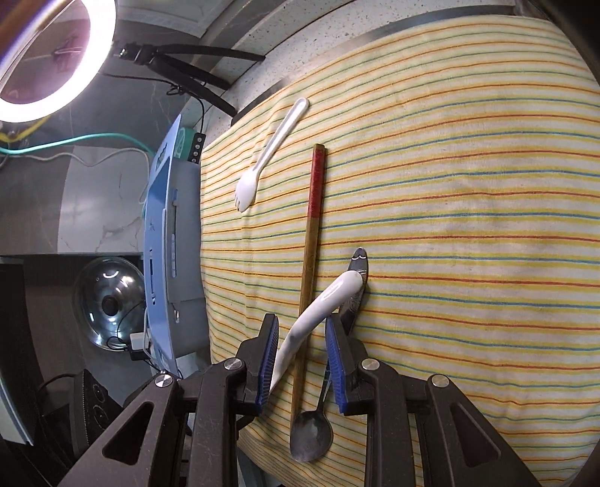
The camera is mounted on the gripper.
Prompt: I'd like the distance from the camera to the long-handled metal spoon located at (312, 435). (in inches) A rough figure will do.
Response: 5 inches.

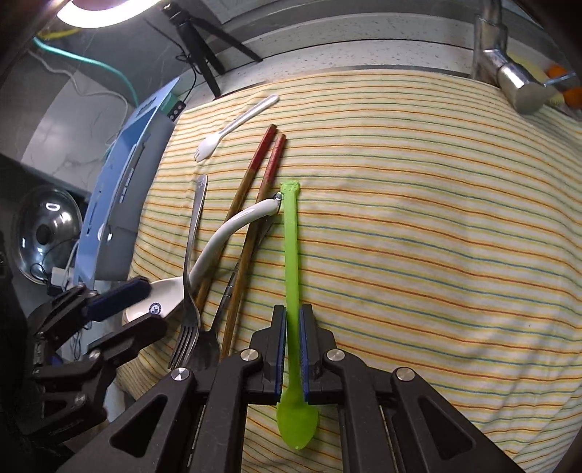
Prompt: I'd like the distance from the camera to the green plastic spoon located at (291, 255).
[1] 5 inches
[2] 2 inches
[3] 12 inches
Response: [1]

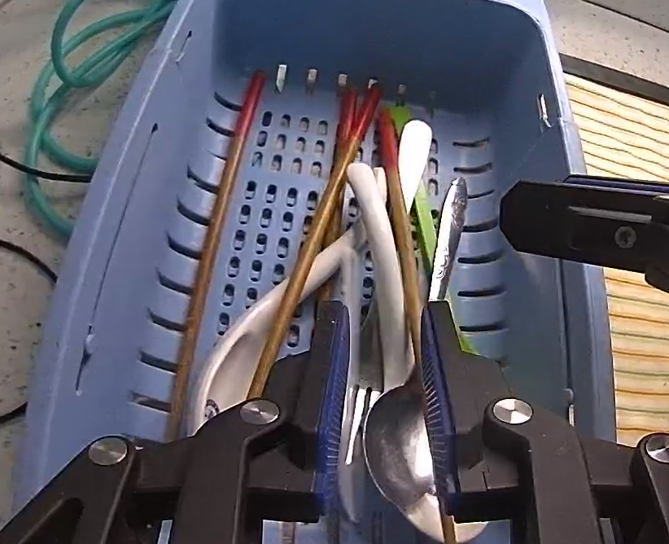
Prompt: I'd like the distance from the camera to the metal spoon located at (403, 452).
[1] 7 inches
[2] 3 inches
[3] 14 inches
Response: [1]

